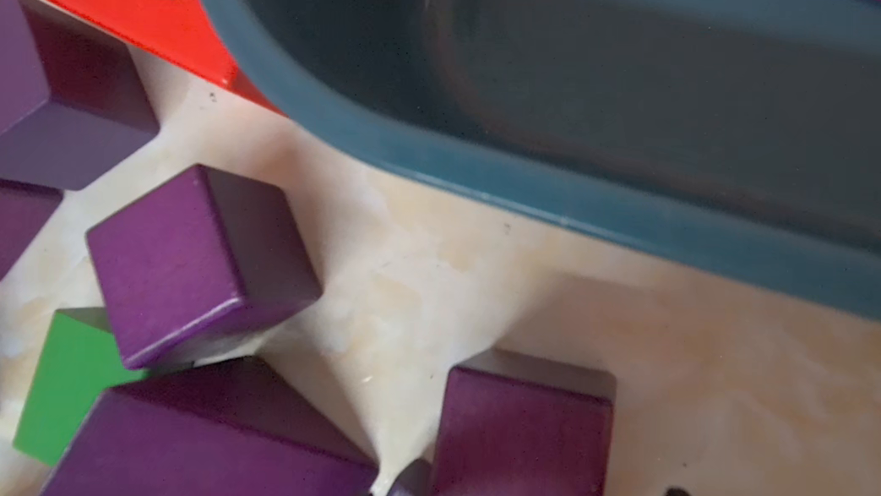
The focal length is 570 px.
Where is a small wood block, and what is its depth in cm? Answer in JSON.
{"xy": [522, 440], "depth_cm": 9.7}
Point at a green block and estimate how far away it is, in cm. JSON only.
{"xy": [78, 370], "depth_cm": 12.9}
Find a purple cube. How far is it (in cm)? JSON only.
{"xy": [201, 260], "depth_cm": 11.1}
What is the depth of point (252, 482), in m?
0.114
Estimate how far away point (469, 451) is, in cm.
9.8
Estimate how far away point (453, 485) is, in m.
0.098
